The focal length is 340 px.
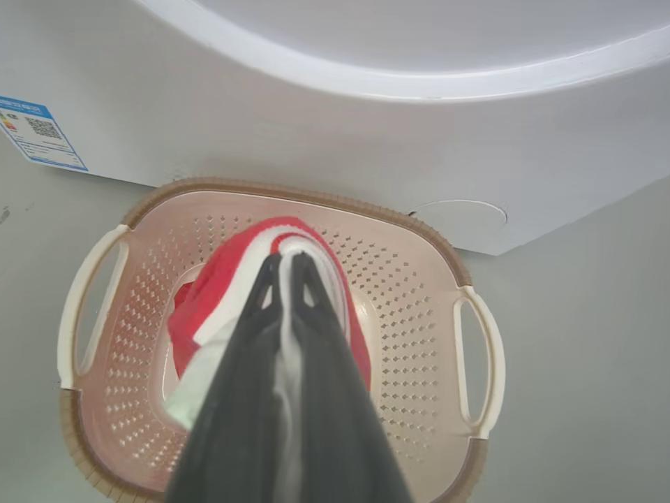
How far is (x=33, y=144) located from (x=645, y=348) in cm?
84.7

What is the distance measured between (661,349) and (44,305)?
0.834 meters

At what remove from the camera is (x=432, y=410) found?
31.6 centimetres

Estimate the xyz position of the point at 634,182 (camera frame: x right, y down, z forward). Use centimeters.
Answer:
(25.9, -6.0, 31.9)

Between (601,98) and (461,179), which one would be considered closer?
(601,98)

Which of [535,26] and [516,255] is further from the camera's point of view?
[516,255]

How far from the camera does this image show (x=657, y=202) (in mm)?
671

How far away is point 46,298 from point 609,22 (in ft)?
1.770

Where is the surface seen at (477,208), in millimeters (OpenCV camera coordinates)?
(148, -45, 379)

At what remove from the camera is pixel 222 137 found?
0.300m

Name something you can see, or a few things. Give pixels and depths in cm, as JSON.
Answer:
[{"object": "blue label", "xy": [31, 130], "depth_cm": 30.9}]

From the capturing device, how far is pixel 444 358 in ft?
1.062

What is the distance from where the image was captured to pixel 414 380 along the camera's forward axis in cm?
34.9

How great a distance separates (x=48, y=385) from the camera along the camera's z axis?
12.82 inches

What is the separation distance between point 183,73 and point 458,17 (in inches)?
7.35

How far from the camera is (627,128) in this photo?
26.0cm

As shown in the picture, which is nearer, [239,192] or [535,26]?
[535,26]

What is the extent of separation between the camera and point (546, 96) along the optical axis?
0.238m
